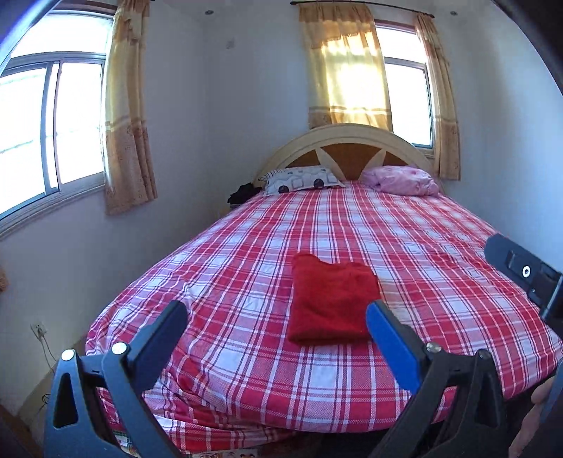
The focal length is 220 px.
Locate an arched headboard with one point. 345,141
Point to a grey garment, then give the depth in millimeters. not in the image
Give the depth of the folded red garment relative to the camera. Answer in millimeters. approx. 393 millimetres
Could you estimate how far pixel 120,239 is from the camera (millimeters)? approx. 1159 millimetres
For this photo, is pixel 197,155 or the red-and-white plaid bed located at 246,352 closer to the camera? the red-and-white plaid bed located at 246,352
Any patterned pillow in view? yes
In terms of depth, which comes first from the camera: pixel 102,286 or pixel 158,391? pixel 158,391
